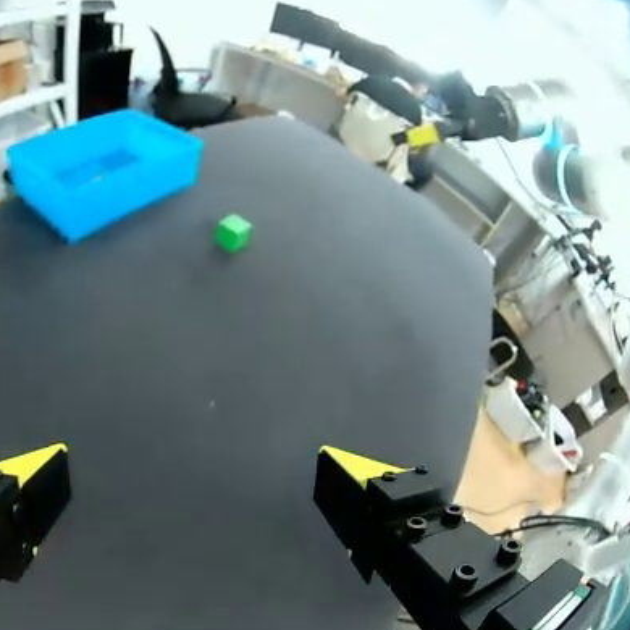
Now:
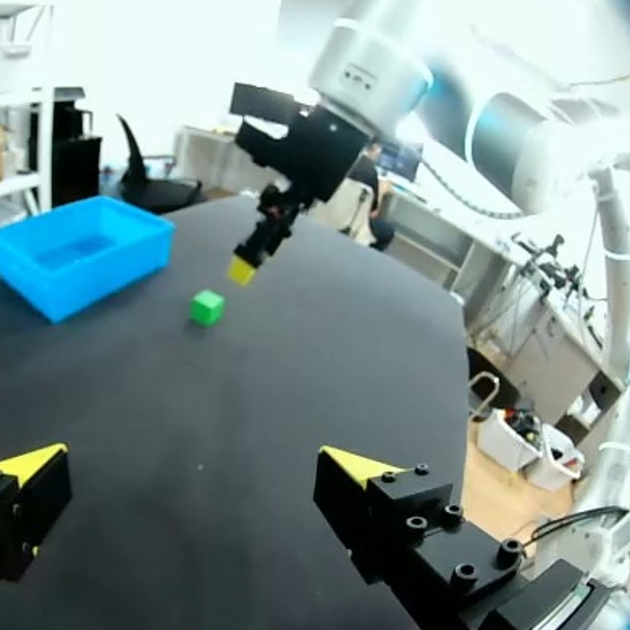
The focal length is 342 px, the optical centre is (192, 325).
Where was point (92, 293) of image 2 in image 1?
[113, 214]
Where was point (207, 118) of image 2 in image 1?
[246, 35]
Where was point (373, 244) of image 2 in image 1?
[409, 183]
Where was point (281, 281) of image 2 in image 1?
[311, 212]
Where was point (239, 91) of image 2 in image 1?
[282, 11]
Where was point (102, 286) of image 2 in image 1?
[124, 207]
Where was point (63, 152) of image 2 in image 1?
[91, 63]
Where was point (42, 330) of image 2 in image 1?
[59, 252]
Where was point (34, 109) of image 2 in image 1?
[60, 21]
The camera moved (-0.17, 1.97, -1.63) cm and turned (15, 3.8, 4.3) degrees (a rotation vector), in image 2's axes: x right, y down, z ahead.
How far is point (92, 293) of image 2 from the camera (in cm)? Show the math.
Match in image 1: (113, 214)
Lens distortion: too large to triangulate
Depth by eye ≈ 43.0 cm
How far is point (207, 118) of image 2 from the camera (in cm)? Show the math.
Match in image 1: (246, 35)
Lens distortion: too large to triangulate
Depth by eye ≈ 278.8 cm
